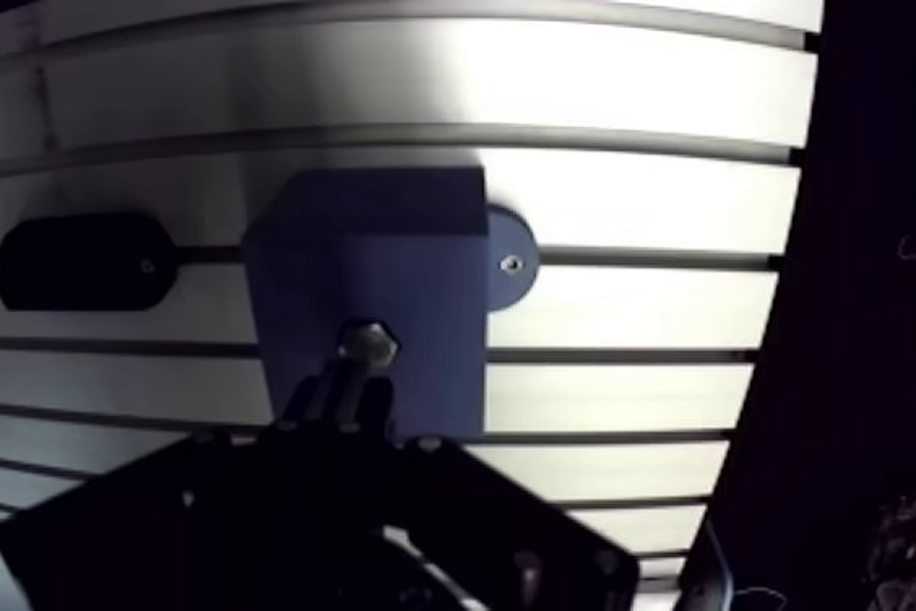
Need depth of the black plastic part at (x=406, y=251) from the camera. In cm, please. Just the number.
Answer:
17.8
